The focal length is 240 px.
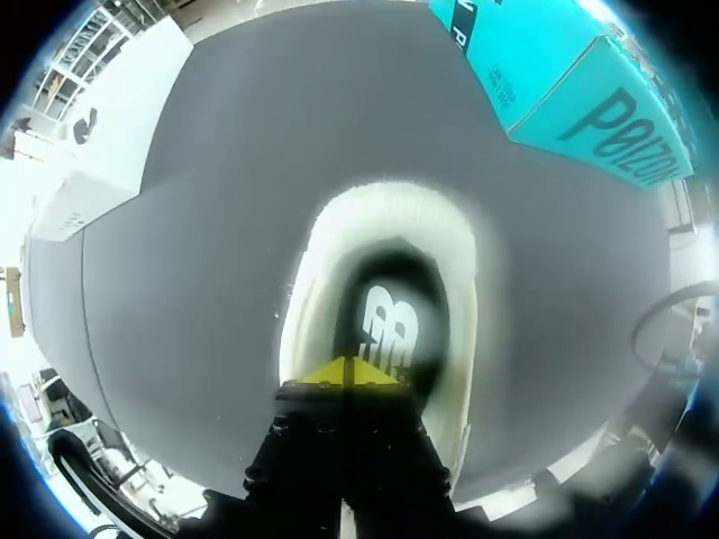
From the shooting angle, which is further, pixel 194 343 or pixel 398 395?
pixel 194 343

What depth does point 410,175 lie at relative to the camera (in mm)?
165

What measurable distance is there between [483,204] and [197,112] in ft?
1.00

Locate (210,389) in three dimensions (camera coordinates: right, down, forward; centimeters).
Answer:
(-13.2, 10.9, 17.3)

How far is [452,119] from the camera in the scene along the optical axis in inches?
6.40

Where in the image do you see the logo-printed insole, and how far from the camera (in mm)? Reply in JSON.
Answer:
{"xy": [388, 320], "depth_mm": 115}

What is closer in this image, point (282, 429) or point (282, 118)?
point (282, 429)

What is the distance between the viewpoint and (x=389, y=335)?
0.375ft

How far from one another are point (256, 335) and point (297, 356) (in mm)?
92

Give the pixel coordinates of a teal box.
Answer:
(562, 67)

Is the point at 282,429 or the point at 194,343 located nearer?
the point at 282,429

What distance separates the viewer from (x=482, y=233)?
0.16 metres

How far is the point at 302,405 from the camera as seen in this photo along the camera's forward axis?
0.228ft

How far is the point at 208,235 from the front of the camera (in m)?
0.17

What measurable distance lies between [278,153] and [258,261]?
0.09m

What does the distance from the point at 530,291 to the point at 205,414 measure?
1.069 feet

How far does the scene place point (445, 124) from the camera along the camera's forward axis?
0.535 ft

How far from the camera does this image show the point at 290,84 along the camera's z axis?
17.2 cm

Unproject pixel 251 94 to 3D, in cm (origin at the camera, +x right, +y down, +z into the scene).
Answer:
(-10.2, -18.0, 17.4)
